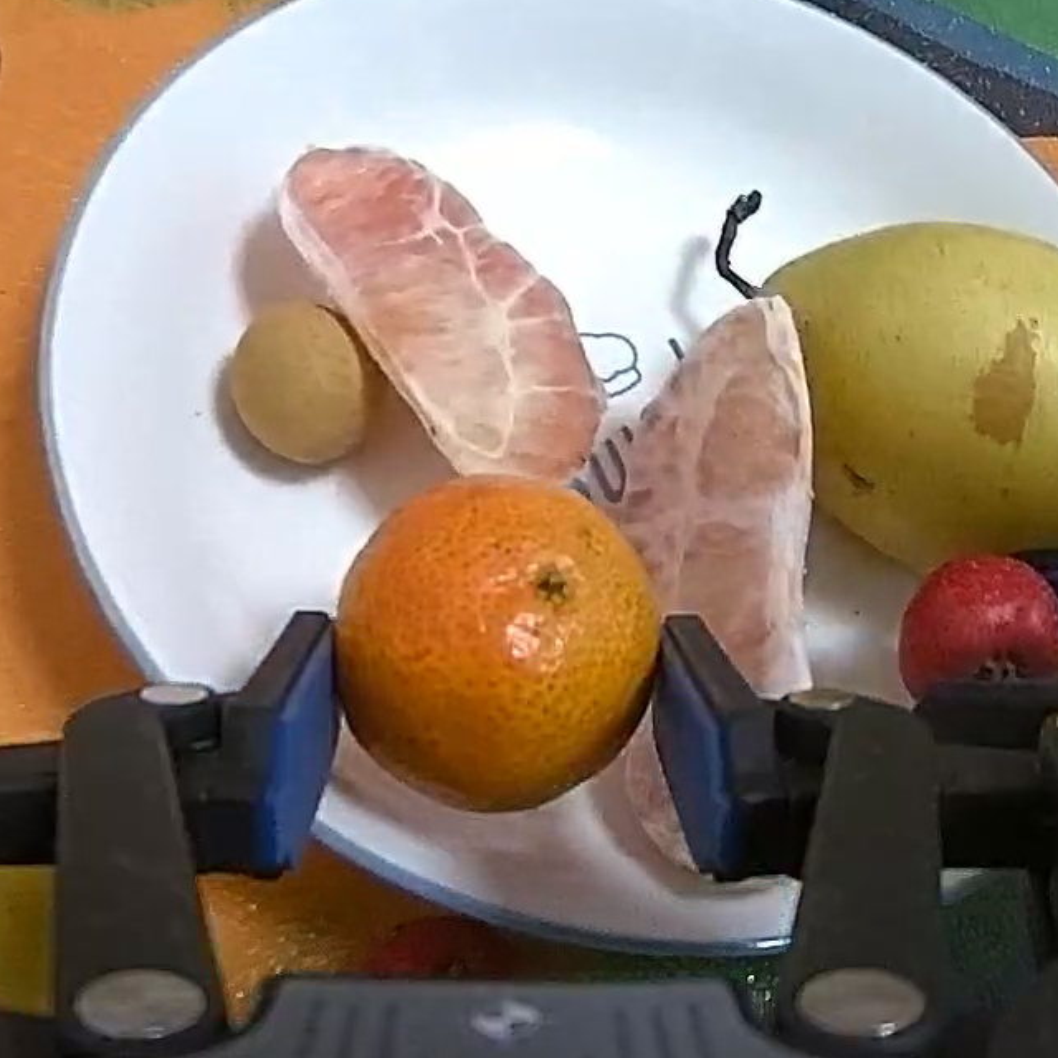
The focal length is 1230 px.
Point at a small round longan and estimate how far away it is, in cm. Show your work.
Pixel: (298, 382)
Edges: (240, 338), (366, 432)
Apparent span = √((366 − 240)² + (432 − 338)²) = 157 px
Actual span ≈ 2.6 cm
Depth = focal length × actual span / apparent span = 1230 × 2.6 / 157 = 20.4 cm
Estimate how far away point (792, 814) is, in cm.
10.5
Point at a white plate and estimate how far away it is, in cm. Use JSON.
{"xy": [880, 75], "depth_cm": 25.9}
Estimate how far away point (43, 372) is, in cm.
17.8
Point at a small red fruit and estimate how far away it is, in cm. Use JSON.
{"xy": [984, 624], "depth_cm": 16.5}
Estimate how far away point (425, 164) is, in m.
0.249
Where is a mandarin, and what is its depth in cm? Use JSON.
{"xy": [501, 643], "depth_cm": 13.6}
